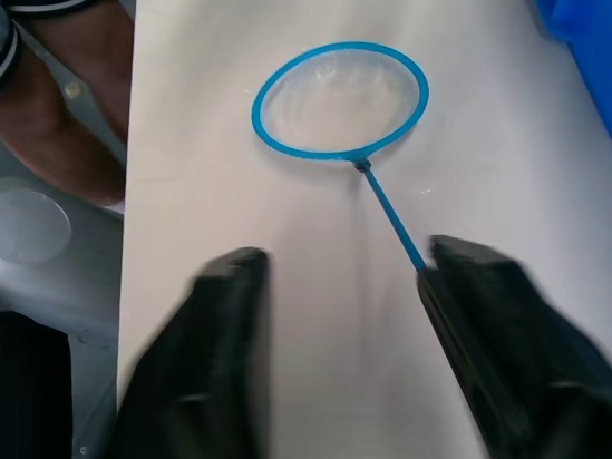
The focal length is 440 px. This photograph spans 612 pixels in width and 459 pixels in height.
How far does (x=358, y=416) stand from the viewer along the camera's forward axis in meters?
0.089

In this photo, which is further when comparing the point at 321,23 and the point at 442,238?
the point at 321,23

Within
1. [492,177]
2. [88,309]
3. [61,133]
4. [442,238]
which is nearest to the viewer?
[442,238]

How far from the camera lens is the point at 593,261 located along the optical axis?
0.404ft

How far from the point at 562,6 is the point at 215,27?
0.500 ft

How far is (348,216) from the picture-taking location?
145 mm

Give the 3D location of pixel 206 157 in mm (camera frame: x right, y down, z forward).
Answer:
(-39, -28, 175)

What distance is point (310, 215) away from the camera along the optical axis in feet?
0.490

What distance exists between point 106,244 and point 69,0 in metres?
0.423

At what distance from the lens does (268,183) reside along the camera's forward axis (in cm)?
16.1

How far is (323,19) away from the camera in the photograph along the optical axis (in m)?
0.200

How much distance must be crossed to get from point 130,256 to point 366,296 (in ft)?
0.284

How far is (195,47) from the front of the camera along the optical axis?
0.701 feet

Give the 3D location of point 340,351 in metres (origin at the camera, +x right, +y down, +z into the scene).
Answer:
(0.008, 0.030, 0.107)

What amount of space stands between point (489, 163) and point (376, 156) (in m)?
0.038

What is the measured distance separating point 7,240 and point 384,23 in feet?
0.843

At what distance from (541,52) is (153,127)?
160 mm

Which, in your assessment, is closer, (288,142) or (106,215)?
(288,142)

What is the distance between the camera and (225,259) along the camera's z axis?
8.9 cm

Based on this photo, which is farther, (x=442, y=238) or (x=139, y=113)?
(x=139, y=113)

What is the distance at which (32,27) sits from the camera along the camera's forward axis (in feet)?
1.925

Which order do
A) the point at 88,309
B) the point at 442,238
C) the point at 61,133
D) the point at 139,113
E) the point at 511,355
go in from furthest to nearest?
the point at 61,133 > the point at 88,309 > the point at 139,113 > the point at 442,238 > the point at 511,355

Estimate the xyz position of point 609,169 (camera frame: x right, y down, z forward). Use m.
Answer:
(0.098, -0.019, 0.139)
